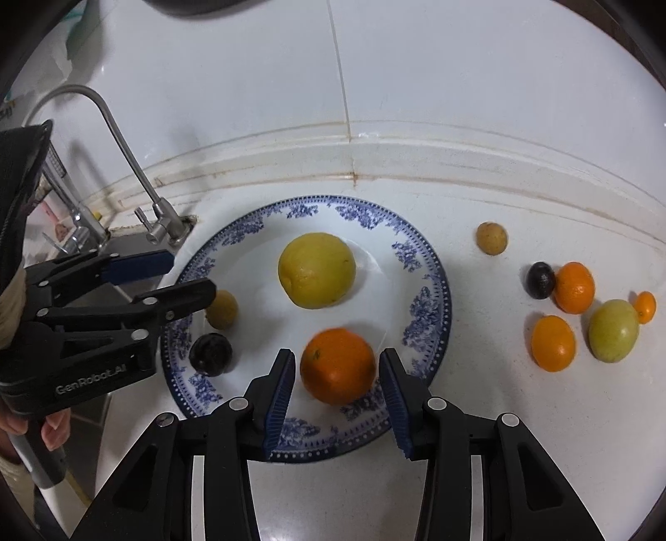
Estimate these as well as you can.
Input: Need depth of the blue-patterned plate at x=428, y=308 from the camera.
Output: 154 millimetres
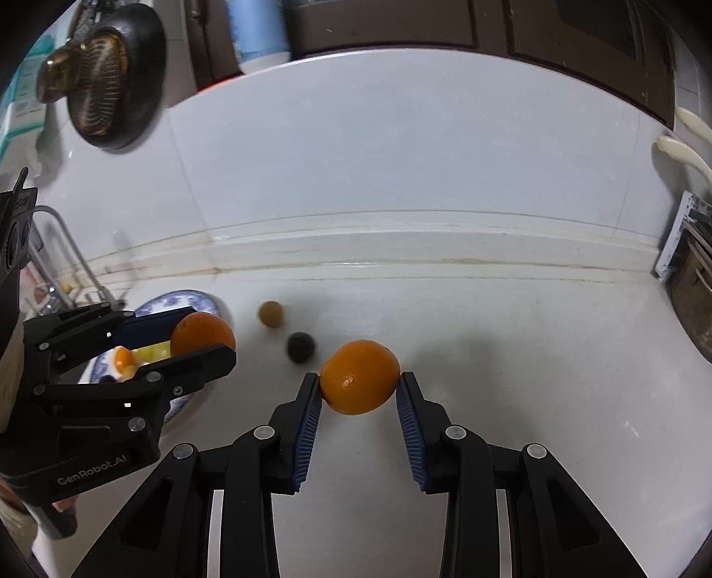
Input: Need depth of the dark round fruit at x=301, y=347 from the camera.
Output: 231 millimetres
